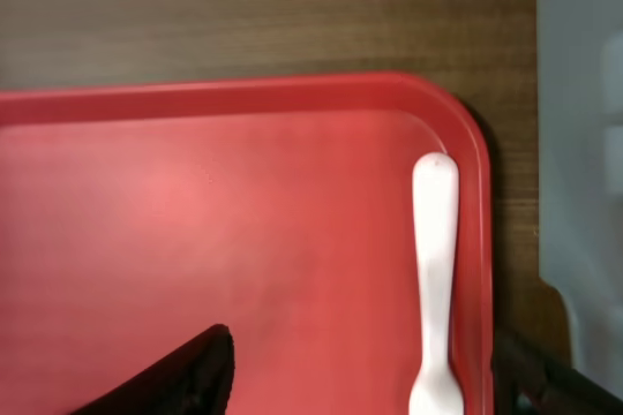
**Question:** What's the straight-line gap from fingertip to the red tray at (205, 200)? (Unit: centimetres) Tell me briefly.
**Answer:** The red tray is 13.8 centimetres away.

